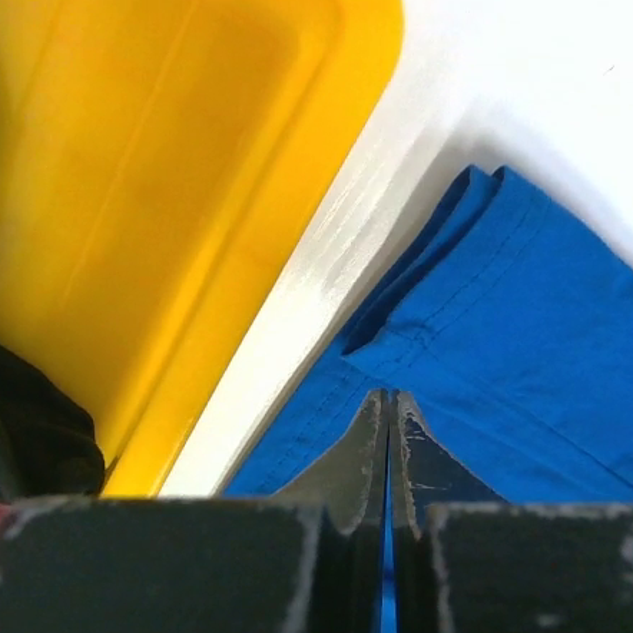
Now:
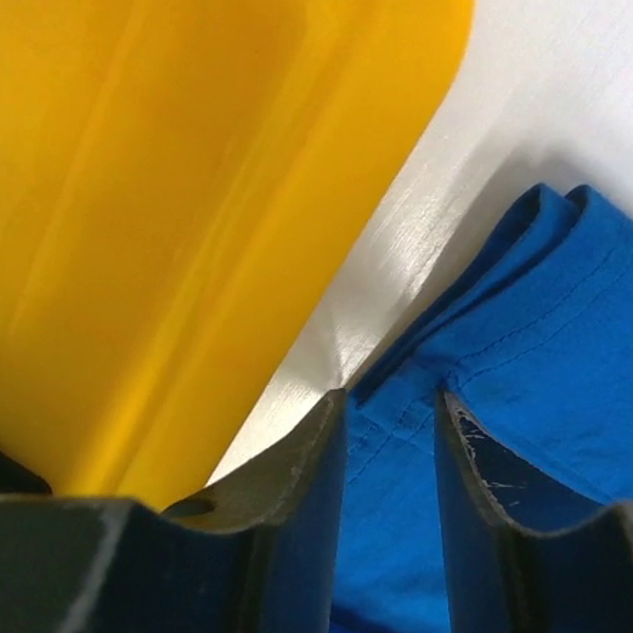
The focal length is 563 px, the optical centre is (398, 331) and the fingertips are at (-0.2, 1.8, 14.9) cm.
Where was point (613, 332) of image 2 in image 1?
[538, 282]
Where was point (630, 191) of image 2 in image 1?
[543, 168]
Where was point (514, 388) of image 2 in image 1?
[469, 337]
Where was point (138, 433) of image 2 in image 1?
[166, 367]
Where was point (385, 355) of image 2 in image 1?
[363, 305]
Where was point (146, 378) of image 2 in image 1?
[172, 322]
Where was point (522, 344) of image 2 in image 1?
[470, 297]
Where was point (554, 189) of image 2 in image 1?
[482, 169]
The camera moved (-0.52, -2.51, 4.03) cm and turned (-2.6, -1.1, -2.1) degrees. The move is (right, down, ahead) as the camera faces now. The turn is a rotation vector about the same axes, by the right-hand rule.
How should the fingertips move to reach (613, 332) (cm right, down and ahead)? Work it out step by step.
Same point in image 1: (538, 282)
Lens distortion: small
Corrected for the turn = (538, 282) rotated by (2.6, 1.1, 2.1) degrees = (552, 261)
Shift in y = 261 - 332 = -71 px
Pixels from centre = 261 - 331 = -70 px
Depth = (focal length · move down - pixels from centre · move ahead) / shift = (563 · (-2.51) - (-70) · 4.03) / (-71) = (-1413.13 - (-282.1)) / (-71) = -1131.03 / (-71) = 15.9 cm
Right of the camera = (x - centre x) · depth / focal length = (613 - 398) · 15.9 / 563 = 6.1 cm
Down from the camera = (y - centre y) · depth / focal length = (332 - 331) · 15.9 / 563 = 0.0 cm
From the fingertips = (right, down, depth) - fingertips = (6.1, 0.0, 15.9) - (-0.2, 1.8, 14.9) = (6.3, -1.8, 1.0) cm
Is that point where the fingertips would close? no
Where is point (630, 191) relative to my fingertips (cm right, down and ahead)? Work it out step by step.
Same point in image 1: (543, 168)
Lens distortion: small
Corrected for the turn = (543, 168) rotated by (2.6, 1.1, 2.1) degrees = (563, 145)
Shift in x = 563 - 630 = -67 px
Pixels from centre = 563 - 398 = 165 px
Depth = (focal length · move right - pixels from centre · move ahead) / shift = (563 · (-0.52) - 165 · 4.03) / (-67) = (-292.76 - 664.95) / (-67) = -957.71 / (-67) = 14.3 cm
Right of the camera = (x - centre x) · depth / focal length = (630 - 398) · 14.3 / 563 = 5.9 cm
Down from the camera = (y - centre y) · depth / focal length = (191 - 331) · 14.3 / 563 = -3.6 cm
From the fingertips = (right, down, depth) - fingertips = (5.9, -3.6, 14.3) - (-0.2, 1.8, 14.9) = (6.1, -5.4, -0.6) cm
Is that point where the fingertips would close? no
